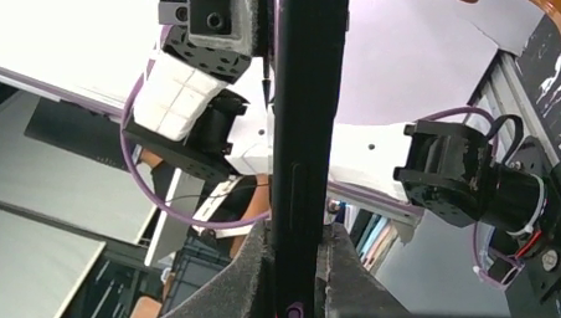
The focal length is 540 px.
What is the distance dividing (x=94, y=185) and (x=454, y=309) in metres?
3.048

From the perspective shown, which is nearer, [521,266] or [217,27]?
[217,27]

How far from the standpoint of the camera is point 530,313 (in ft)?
1.553

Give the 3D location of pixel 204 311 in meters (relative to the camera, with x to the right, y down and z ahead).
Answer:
(-0.012, 0.024, 0.084)

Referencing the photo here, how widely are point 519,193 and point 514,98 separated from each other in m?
0.226

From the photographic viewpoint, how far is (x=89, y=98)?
0.862 meters

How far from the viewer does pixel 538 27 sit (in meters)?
0.674

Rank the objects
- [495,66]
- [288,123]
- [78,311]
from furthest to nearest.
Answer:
[78,311] → [495,66] → [288,123]

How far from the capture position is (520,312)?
489mm

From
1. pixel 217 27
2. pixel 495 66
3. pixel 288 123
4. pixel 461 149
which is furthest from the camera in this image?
pixel 495 66

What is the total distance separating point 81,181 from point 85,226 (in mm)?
329

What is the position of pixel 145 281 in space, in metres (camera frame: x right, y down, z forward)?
(-0.736, 0.677, 3.042)

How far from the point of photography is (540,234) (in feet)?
1.609

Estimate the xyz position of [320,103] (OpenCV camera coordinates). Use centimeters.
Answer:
(0.7, -1.0, 9.6)

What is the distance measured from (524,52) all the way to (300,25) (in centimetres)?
69.6

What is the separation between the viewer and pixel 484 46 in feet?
2.505

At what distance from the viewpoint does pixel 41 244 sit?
120.17 inches

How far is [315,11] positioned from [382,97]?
76.8cm

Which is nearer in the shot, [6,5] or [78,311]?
[6,5]

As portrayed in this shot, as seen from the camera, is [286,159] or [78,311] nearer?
[286,159]

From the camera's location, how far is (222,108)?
57.2 cm

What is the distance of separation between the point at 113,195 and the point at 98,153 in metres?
2.443

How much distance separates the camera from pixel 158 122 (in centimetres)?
52.7
